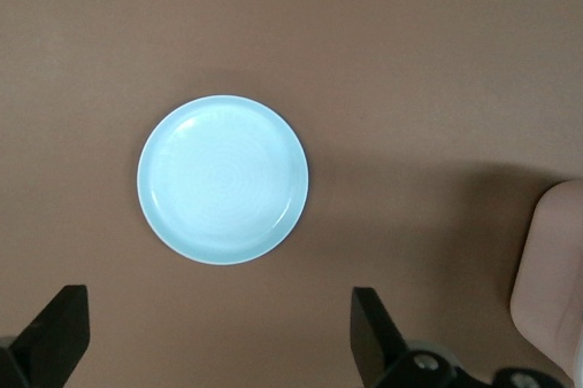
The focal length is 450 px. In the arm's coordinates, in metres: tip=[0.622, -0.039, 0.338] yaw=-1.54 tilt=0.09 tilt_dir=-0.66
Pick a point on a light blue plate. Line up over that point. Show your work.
Light blue plate: at (222, 178)
Spot straight below the gripper: (221, 195)
Error right in the image ≈ 0.002 m
Error up in the image ≈ 0.019 m
Image right, in the arm's axes = (cos(yaw), sin(yaw)) = (cos(-1.54), sin(-1.54)) = (0.031, -1.000)
Image up, in the arm's axes = (-sin(yaw), cos(yaw)) = (1.000, 0.031)
Move = error right · image right + error up · image up = 0.002 · (0.031, -1.000) + 0.019 · (1.000, 0.031) = (0.019, -0.001) m
Target = tip + move = (0.622, -0.039) + (0.019, -0.001) = (0.641, -0.040) m
Distance to move = √(0.019² + (-0.001)²) = 0.019 m
Lined up to begin with (within 0.02 m)? 0.019 < 0.02, so yes
